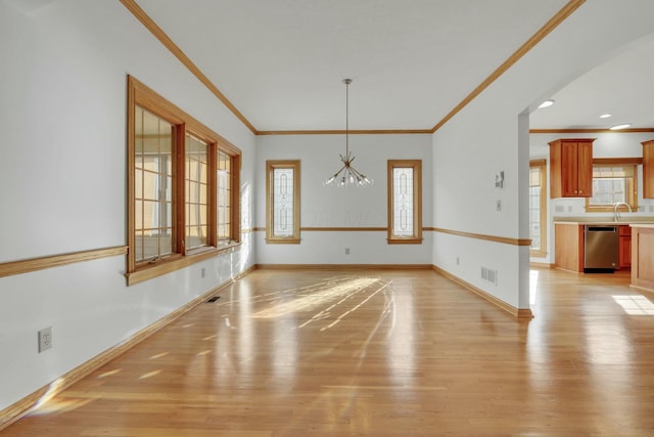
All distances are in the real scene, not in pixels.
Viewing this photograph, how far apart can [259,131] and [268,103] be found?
5.67 ft

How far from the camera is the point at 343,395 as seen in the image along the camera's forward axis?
212cm

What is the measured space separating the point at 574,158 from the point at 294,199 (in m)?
5.70

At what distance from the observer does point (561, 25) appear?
2994 millimetres

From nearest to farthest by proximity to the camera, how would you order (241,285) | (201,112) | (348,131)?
(201,112)
(241,285)
(348,131)

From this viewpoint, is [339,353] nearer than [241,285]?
Yes

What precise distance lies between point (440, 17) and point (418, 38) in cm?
35

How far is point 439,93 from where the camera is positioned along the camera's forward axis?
16.1ft

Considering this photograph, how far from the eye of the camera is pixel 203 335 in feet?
10.4

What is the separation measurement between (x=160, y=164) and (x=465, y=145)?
4.27 m

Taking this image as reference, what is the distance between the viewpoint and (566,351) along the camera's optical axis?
2.79 meters

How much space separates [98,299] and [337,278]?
13.3 ft

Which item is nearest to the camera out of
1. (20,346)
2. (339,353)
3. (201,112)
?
(20,346)

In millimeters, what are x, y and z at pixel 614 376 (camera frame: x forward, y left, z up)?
(2359, -1991, -1089)

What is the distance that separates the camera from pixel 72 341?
7.37ft

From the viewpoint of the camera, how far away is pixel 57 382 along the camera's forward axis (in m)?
2.13

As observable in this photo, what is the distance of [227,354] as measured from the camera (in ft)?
8.97

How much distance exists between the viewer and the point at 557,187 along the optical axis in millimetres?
6977

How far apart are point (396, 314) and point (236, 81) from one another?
3544mm

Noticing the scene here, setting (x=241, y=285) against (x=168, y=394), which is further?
(x=241, y=285)

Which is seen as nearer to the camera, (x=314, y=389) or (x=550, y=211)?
(x=314, y=389)

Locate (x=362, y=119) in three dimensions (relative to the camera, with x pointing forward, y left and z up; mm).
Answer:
(6168, -638, 1793)

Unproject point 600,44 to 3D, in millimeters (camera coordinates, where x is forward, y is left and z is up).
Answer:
(2590, -2077, 1320)
